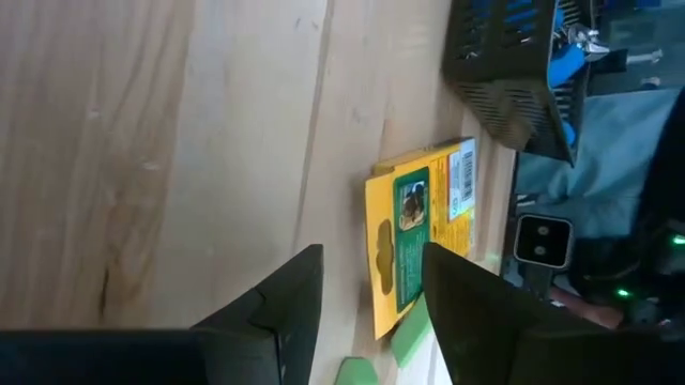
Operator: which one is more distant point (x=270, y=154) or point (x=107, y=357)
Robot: My answer is point (x=270, y=154).
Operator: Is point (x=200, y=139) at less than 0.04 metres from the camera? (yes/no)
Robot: No
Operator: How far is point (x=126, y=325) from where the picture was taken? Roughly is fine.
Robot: Estimated at 0.08 metres.
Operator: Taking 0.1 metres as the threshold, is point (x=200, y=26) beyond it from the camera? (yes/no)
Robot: No
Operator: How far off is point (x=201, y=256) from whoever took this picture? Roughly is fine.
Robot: Maybe 0.09 metres.
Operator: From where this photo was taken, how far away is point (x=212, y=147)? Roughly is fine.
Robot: I'd say 0.09 metres.
